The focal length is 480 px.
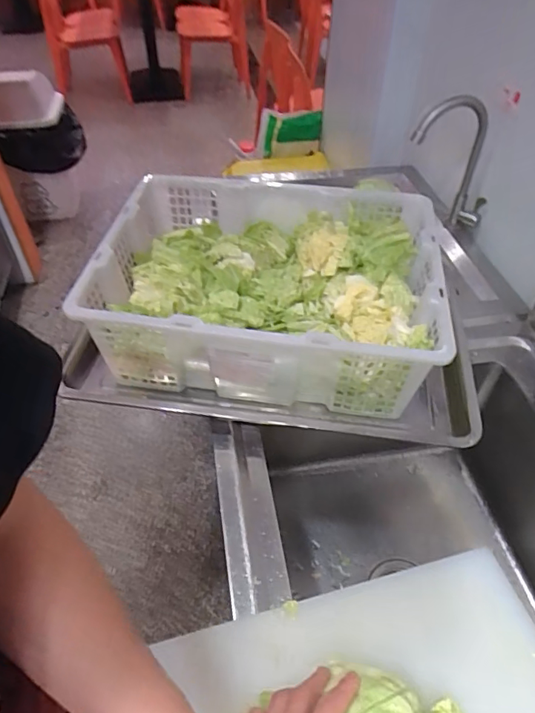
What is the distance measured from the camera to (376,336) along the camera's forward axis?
0.640m

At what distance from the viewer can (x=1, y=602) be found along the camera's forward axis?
29.6 centimetres

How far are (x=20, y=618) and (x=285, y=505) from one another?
0.597 meters

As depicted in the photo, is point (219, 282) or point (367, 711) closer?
point (367, 711)

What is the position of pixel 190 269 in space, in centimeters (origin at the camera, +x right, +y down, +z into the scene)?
(-11.7, -13.2, 73.1)

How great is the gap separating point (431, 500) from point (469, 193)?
62.4 cm

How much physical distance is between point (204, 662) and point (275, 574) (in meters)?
0.117

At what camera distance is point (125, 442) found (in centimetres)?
157.5

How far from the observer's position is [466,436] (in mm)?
618

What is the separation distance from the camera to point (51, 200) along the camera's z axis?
99.53 inches

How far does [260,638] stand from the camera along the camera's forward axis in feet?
1.564

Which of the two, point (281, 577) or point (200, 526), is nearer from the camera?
point (281, 577)

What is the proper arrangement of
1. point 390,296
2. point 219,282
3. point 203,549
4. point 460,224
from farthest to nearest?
point 203,549, point 460,224, point 219,282, point 390,296

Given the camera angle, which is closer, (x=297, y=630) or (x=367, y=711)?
(x=367, y=711)

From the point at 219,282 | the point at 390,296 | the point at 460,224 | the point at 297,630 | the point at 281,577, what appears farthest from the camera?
the point at 460,224

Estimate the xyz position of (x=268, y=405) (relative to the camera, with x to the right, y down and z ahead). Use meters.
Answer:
(0.001, 0.072, 0.705)

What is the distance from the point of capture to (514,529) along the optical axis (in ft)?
2.767

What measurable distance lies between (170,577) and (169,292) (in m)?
0.914

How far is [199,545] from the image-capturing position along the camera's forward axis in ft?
4.444

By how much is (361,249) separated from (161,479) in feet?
3.515

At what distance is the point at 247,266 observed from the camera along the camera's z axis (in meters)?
0.781

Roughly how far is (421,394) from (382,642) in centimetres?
34.0

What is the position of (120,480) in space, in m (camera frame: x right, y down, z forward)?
(-0.451, 0.382, 1.483)
